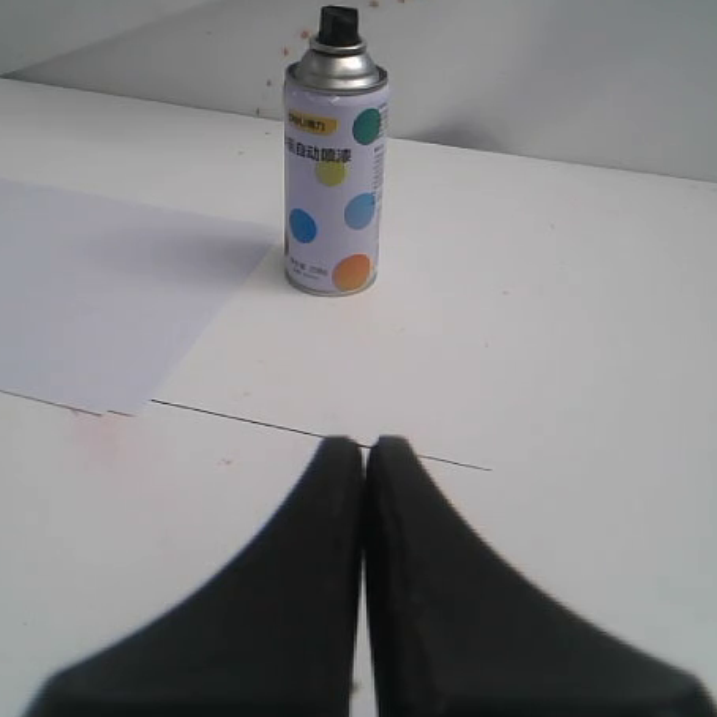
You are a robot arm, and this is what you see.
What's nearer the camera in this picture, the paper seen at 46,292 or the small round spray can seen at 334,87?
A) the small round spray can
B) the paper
A)

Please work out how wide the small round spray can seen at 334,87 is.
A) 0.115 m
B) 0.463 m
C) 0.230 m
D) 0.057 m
D)

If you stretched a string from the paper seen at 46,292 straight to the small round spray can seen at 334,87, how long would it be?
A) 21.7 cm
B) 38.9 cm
A)

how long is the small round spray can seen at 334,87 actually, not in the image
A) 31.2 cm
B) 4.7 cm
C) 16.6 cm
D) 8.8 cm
C)

